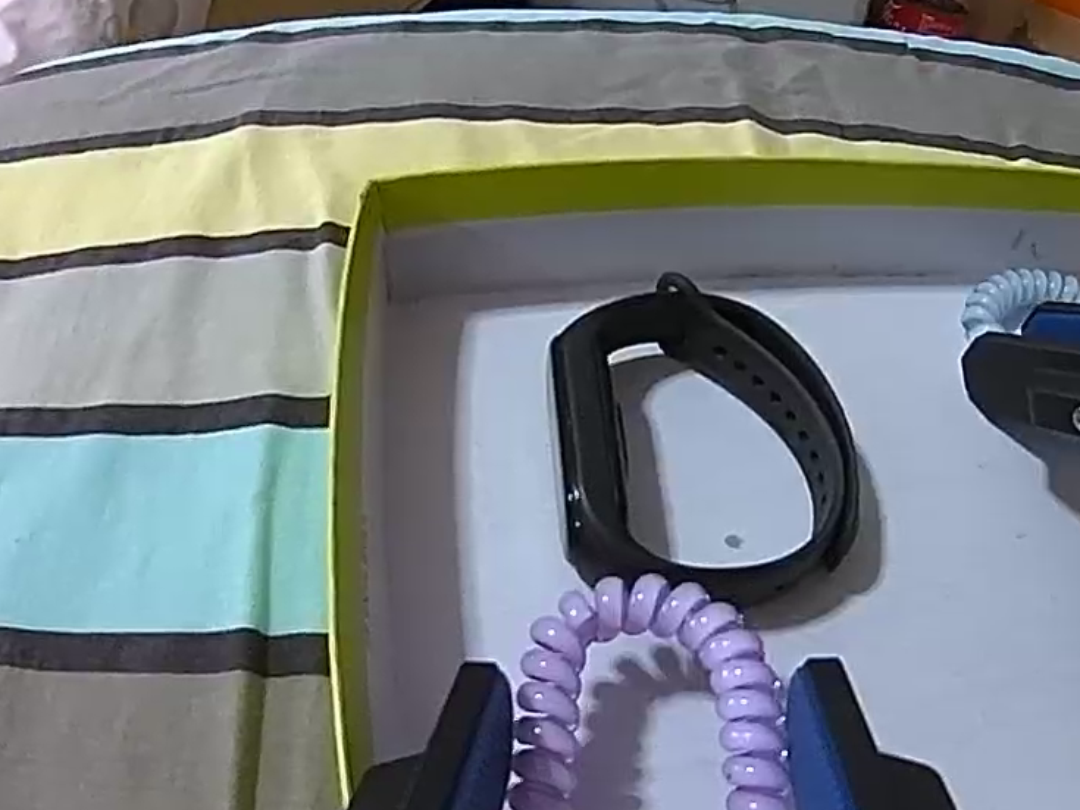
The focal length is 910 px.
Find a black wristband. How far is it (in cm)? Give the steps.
Pixel: (735, 347)
Endpoints: (558, 452), (846, 428)
Size in pixels = √((846 - 558)² + (452 - 428)²) = 289 px
Actual size ≈ 5.2 cm
Distance from the camera = focal length · actual size / size in pixels = 910 · 5.2 / 289 = 16.4 cm
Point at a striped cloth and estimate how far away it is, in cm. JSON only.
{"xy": [25, 599], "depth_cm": 14.1}
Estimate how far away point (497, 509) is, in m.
0.163
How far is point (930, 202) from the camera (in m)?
0.198
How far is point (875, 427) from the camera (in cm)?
18.3
